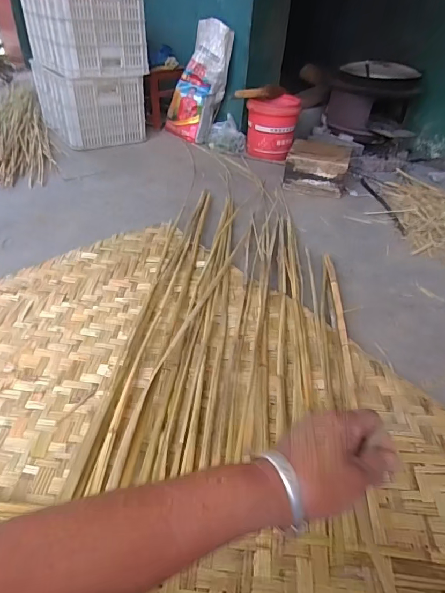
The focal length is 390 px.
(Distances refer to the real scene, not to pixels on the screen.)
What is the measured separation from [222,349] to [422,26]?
1.804m

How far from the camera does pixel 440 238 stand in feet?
4.375

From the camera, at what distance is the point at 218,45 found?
1731 mm

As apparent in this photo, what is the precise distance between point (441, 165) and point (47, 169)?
1.773 m

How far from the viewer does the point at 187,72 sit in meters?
1.816

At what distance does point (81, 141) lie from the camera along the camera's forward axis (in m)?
1.809

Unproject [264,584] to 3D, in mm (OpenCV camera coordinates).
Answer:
(57, 394, 529)

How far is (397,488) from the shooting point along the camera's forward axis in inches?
25.30

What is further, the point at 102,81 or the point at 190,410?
the point at 102,81

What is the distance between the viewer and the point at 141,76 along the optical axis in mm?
1772

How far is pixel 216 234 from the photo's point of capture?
1.261m

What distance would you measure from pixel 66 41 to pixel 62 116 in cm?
31.8

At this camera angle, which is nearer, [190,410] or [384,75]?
[190,410]

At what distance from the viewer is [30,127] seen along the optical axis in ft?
6.332

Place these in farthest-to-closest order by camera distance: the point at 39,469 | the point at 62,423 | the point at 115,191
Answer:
the point at 115,191, the point at 62,423, the point at 39,469

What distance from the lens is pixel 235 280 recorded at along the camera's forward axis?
1.072m

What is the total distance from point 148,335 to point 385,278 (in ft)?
2.440

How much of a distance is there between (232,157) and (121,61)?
628mm

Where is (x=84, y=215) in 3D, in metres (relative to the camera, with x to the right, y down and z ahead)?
(-0.480, -0.281, 1.346)

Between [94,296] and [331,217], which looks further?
[331,217]

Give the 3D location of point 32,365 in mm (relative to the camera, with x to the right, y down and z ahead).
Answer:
(-400, 145, 815)

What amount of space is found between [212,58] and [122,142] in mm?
574

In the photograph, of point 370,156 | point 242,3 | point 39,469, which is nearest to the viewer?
point 39,469
